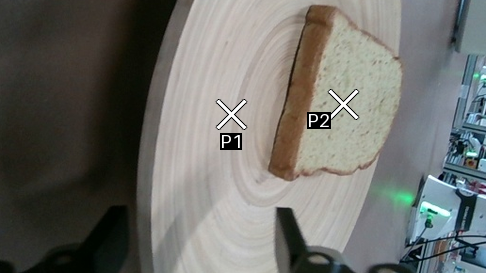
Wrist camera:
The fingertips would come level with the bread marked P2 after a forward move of 10 centimeters.
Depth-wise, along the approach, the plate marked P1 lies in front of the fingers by 4 centimeters.
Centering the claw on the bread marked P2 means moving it 10 centimeters right and 5 centimeters up.
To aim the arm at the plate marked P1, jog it 1 centimeter right and 5 centimeters up.
